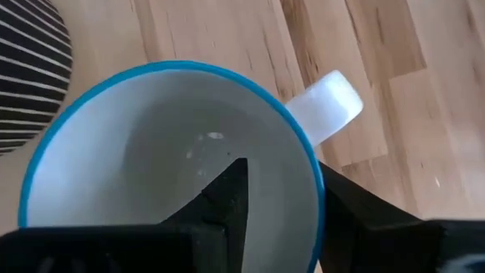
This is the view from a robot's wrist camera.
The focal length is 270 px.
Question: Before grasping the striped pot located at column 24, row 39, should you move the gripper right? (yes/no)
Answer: no

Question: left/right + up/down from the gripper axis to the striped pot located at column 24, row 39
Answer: Move 0.131 meters to the left and 0.047 meters up.

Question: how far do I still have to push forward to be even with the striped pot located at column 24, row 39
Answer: 0.052 meters ahead.

